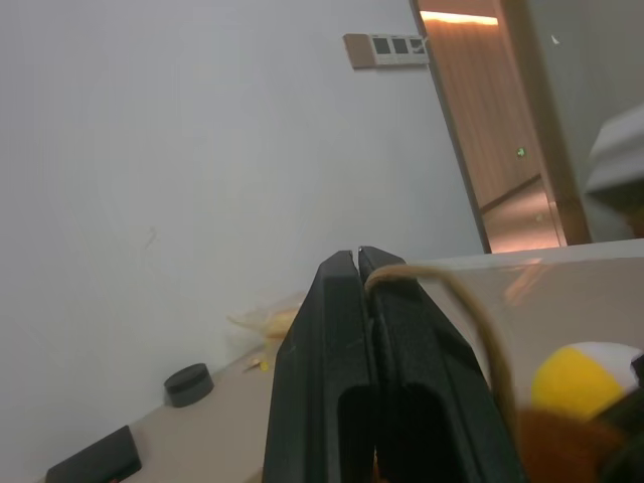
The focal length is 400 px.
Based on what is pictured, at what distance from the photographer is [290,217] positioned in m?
0.821

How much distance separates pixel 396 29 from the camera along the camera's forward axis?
1100 millimetres

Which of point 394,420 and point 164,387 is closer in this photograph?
point 394,420

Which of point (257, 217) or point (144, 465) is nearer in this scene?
point (144, 465)

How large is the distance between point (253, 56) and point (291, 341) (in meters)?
0.859

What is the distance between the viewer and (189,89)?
0.758 m

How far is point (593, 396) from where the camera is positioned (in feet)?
0.849

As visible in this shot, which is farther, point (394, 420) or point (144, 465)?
point (144, 465)

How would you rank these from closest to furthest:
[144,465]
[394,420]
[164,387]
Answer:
[394,420]
[144,465]
[164,387]

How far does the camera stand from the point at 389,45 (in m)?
1.046

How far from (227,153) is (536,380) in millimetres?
651

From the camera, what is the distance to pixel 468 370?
62 mm

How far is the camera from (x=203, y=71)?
0.772 metres

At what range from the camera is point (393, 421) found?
6.2cm

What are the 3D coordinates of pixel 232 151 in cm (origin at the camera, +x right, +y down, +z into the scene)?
(-17.4, -17.6, 77.5)

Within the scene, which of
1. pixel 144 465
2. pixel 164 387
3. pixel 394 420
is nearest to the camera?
pixel 394 420

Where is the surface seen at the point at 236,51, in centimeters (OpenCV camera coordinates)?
(-17.2, -38.6, 80.2)

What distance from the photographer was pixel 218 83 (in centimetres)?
78.0

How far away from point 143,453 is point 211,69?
2.198 feet

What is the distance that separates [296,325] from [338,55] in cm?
99.3

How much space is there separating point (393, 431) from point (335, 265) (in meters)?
0.035

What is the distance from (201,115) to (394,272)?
77.0 cm

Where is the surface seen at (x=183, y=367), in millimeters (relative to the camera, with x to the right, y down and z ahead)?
(-225, 206, 642)
